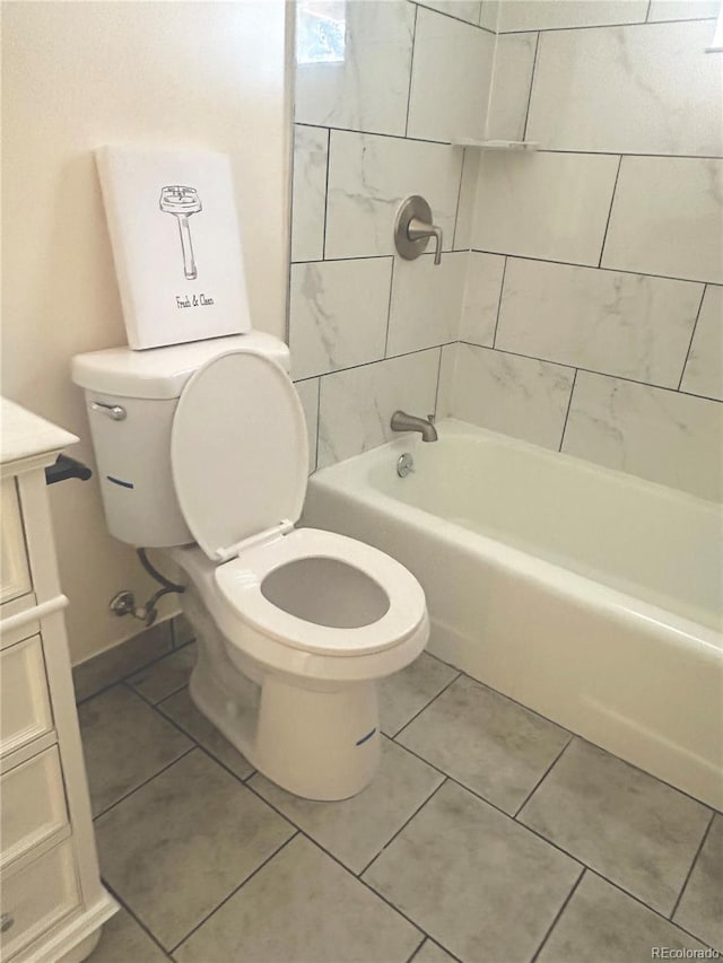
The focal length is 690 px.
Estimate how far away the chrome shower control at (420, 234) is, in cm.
197.5
